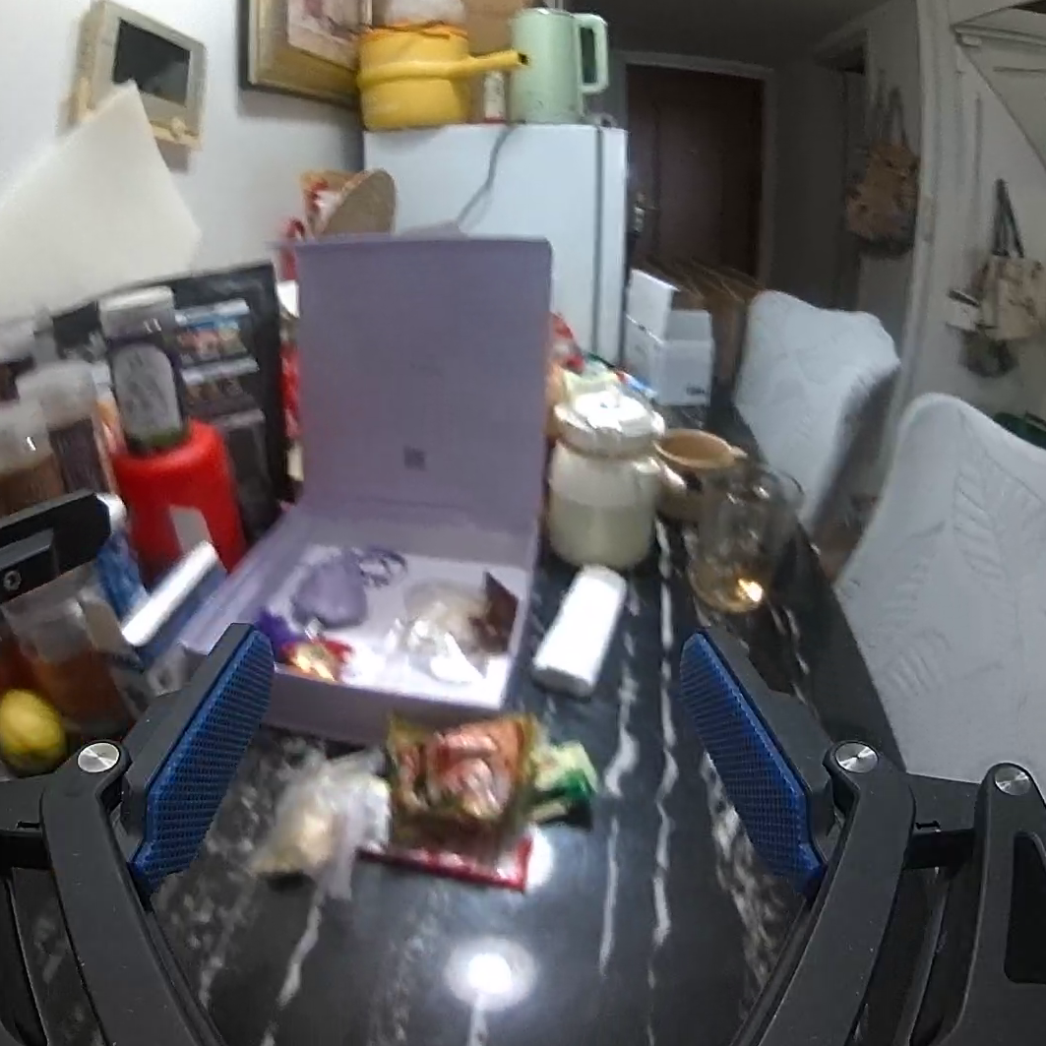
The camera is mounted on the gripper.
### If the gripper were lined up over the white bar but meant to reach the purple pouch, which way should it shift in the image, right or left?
left

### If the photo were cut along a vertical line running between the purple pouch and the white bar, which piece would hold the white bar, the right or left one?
right

